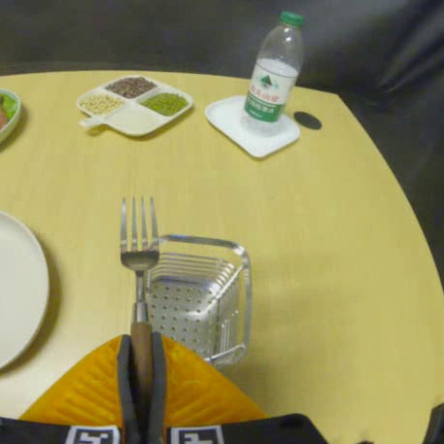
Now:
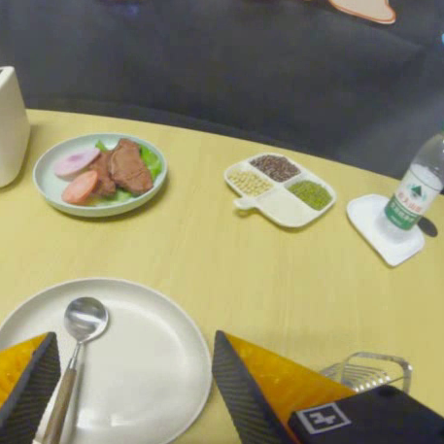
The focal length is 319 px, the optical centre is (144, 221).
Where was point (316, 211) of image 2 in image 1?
[167, 117]
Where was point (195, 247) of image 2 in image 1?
[46, 170]
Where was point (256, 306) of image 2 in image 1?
[103, 211]
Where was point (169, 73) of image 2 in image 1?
[27, 25]
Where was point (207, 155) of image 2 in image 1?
[65, 91]
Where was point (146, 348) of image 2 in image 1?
[1, 264]
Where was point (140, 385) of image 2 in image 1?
[0, 298]
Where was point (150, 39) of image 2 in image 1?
[5, 0]
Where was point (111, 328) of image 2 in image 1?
out of view
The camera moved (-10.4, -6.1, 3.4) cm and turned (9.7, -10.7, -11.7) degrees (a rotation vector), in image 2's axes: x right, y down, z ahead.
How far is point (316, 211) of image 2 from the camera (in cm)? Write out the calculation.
Match in image 1: (167, 117)
Lens distortion: too large to triangulate
Depth by eye ≈ 41.6 cm
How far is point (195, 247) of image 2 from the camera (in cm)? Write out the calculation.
Match in image 1: (46, 170)
Lens distortion: too large to triangulate
Depth by eye ≈ 39.3 cm
